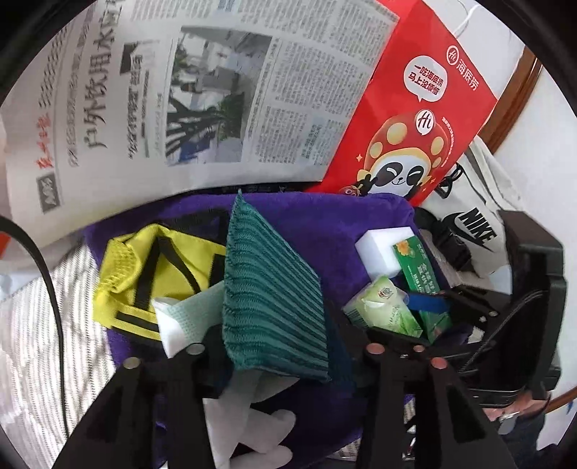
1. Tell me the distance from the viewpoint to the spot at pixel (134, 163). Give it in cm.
11.3 centimetres.
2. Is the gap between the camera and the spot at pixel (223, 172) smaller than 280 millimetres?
yes
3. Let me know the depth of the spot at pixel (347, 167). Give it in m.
0.221 metres, roughly.
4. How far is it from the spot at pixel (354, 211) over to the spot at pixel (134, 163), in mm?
About 224 millimetres apart.
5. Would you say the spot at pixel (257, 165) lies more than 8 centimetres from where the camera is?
yes
